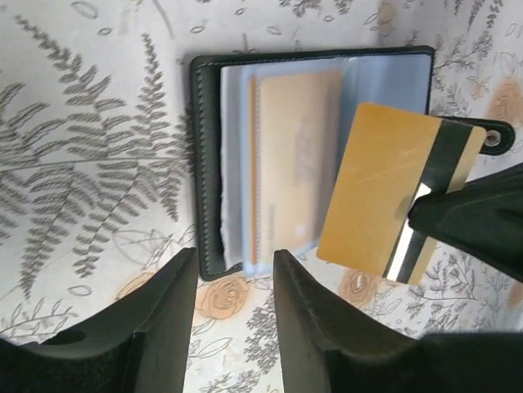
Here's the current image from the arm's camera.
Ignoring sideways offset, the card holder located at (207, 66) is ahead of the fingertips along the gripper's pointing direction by 0.07 meters.
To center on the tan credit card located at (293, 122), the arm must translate right.
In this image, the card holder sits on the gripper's left.
